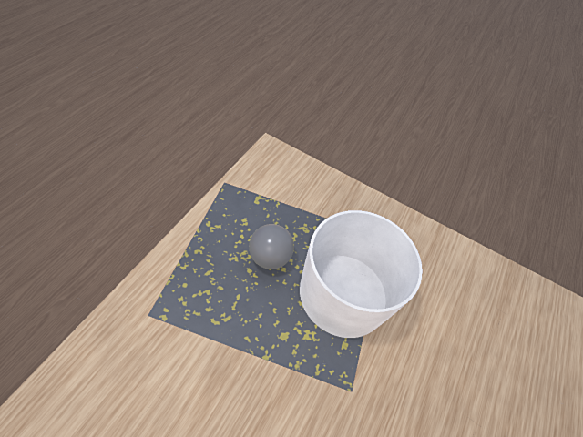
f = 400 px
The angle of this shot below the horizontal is 54°.
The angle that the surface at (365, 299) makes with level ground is 0°.
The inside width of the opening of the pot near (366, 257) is 0.141 m.
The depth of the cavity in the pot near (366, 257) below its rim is 0.109 m.
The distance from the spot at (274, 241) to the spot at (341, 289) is 0.131 m.
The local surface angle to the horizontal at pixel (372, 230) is 87°.
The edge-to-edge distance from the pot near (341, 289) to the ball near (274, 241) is 0.023 m.
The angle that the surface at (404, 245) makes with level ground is 88°.
